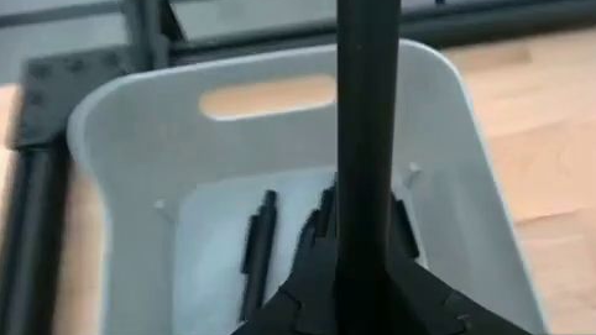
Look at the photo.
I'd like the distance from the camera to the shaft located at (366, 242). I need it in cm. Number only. 7.5
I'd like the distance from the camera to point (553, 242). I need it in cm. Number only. 18.7
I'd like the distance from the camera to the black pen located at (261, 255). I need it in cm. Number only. 19.1
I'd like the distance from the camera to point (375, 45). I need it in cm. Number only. 6.4
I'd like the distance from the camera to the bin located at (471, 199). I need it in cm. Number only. 14.1
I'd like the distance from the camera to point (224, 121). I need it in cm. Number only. 17.4
